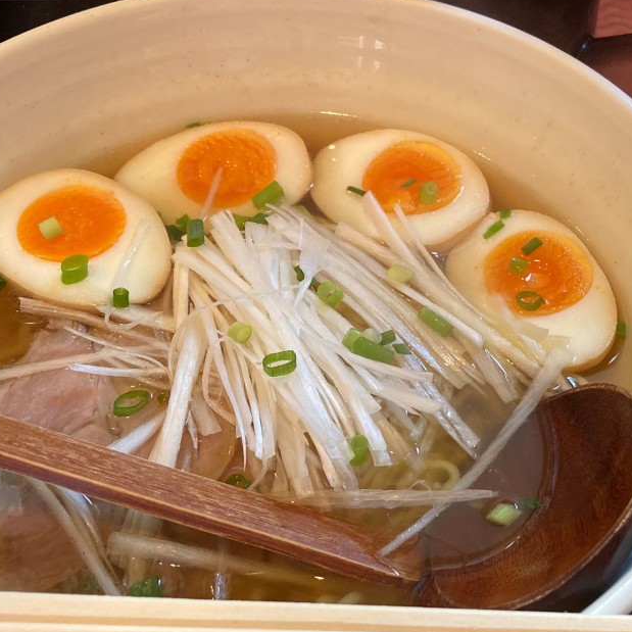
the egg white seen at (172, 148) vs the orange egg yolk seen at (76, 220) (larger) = The egg white
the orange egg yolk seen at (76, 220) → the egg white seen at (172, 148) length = 0.037 m
